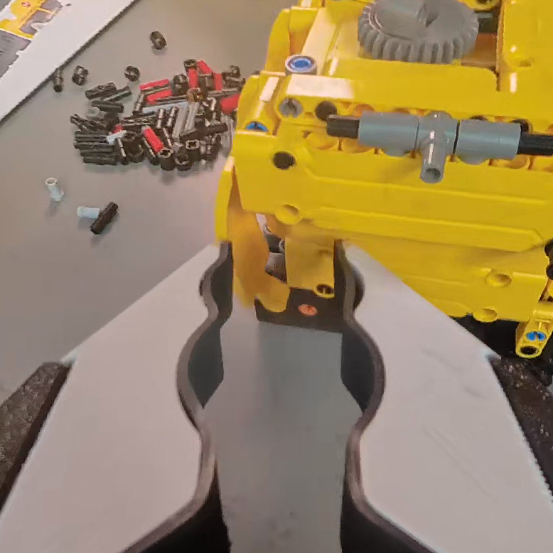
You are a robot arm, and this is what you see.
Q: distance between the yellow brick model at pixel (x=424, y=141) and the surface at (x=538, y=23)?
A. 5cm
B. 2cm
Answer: A
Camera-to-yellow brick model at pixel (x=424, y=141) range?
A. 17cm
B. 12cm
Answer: B
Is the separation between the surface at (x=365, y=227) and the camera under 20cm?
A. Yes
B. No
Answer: A
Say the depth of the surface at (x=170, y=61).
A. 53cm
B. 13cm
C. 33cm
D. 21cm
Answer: C
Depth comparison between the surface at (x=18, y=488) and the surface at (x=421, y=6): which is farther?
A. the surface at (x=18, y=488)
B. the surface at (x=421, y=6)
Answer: B
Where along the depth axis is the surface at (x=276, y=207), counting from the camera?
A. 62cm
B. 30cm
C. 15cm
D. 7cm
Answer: C
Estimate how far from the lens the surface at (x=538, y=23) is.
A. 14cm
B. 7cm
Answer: A
